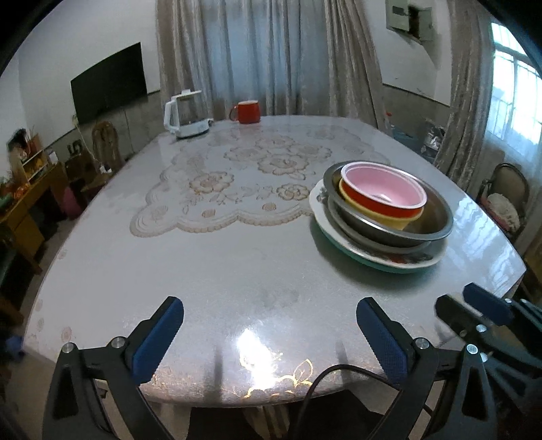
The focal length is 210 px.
Q1. Tell me how far into the scene the table near <236, 271> sits, measured from the camera. [meters] A rough figure will do.
A1. 0.23m.

Q2. depth from camera for the stacked dishes near <383, 217>
[meters] A rough figure will do.
A2. 0.20m.

Q3. Which object has the greater depth, pixel <340, 63> or the kettle near <184, 113>?
A3. Pixel <340, 63>.

